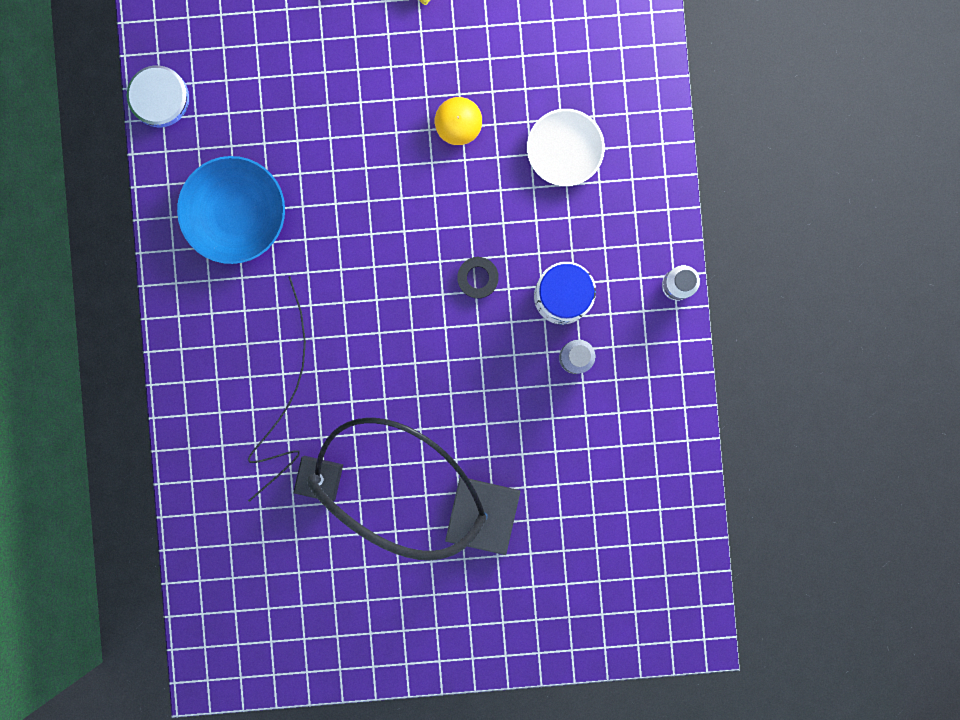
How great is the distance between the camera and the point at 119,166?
3369 mm

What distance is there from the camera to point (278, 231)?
2.571 metres

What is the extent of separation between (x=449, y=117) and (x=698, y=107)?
93.1 centimetres

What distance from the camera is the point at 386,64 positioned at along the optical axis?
2626 mm

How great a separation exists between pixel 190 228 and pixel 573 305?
1.855ft

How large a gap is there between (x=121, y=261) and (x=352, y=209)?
886 millimetres

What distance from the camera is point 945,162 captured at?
11.048ft

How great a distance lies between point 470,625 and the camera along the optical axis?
2612 mm

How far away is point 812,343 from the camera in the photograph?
3.362 m

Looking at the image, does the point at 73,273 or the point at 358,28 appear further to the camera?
the point at 73,273

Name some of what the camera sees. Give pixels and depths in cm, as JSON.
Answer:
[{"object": "bottle", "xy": [680, 283], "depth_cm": 251.0}]

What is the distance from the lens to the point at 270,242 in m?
2.582

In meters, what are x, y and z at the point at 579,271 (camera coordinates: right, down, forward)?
(0.136, -0.121, 2.476)

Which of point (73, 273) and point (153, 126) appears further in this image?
point (73, 273)

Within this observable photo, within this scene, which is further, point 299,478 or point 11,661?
point 11,661

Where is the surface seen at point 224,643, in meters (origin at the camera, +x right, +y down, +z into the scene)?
(-0.368, 0.408, 2.612)

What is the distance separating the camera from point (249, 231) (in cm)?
261.8

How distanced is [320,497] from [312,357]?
31.0 cm
